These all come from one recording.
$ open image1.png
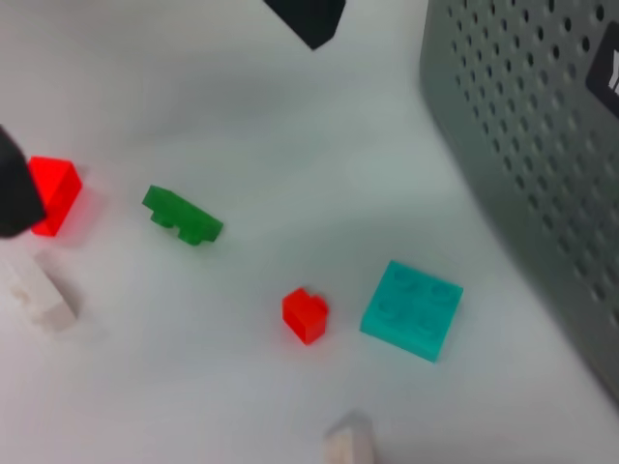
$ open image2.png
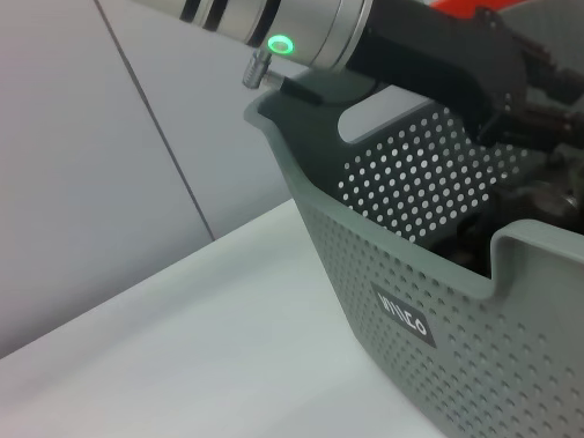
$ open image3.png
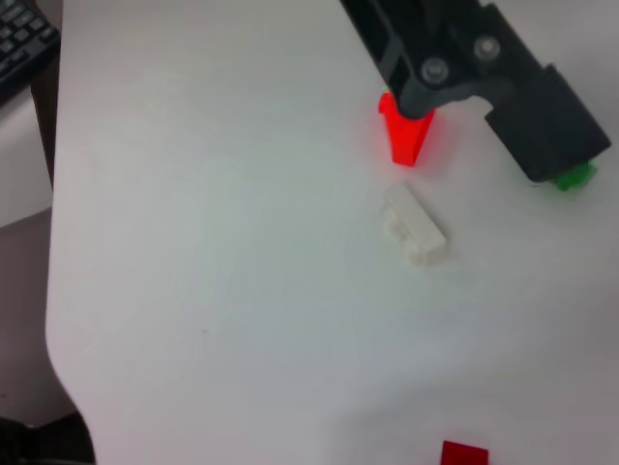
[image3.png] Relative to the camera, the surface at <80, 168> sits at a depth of 28.7 cm.
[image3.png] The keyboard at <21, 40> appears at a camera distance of 59.2 cm.
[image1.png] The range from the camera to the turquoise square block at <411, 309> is 22.7 cm.
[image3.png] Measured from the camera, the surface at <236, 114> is 28.6 cm away.
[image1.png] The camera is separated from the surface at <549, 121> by 20.1 cm.
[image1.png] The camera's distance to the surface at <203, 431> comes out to 20.7 cm.
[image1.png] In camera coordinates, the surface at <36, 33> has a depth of 34.2 cm.
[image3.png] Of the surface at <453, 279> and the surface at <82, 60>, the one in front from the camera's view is the surface at <453, 279>.
